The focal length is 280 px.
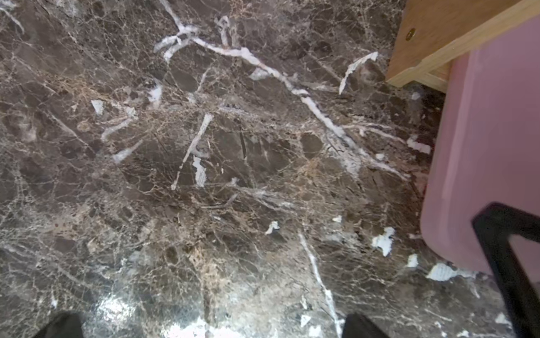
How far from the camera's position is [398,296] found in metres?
0.214

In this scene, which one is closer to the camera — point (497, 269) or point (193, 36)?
point (497, 269)

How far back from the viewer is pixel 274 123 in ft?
0.662

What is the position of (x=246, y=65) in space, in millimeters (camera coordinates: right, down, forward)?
(-19, -69, 200)

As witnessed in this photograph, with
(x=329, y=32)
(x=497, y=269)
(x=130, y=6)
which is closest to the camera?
(x=497, y=269)

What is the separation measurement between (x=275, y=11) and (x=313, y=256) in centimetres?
16.6

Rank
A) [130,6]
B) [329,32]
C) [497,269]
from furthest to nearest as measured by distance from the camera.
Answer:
1. [329,32]
2. [130,6]
3. [497,269]

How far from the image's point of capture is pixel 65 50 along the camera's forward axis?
0.166 meters

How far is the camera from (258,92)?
0.200 metres

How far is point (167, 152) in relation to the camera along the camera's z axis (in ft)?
0.589

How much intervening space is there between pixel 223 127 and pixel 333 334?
0.149 m

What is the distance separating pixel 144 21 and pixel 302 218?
0.170 metres

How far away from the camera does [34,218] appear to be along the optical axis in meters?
0.153

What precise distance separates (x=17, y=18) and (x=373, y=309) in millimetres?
307

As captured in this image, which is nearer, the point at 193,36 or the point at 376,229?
the point at 193,36

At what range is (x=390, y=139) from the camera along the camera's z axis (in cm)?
22.4

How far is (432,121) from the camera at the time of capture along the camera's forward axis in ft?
0.769

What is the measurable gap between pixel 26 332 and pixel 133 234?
0.284 ft

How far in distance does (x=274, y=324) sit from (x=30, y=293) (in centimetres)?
15.9

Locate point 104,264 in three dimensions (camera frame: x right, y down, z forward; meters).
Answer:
(-0.107, 0.058, 0.162)

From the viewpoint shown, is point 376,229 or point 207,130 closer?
point 207,130

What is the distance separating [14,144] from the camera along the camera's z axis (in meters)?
0.153

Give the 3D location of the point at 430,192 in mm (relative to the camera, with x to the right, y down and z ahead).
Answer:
(95, 13, 197)
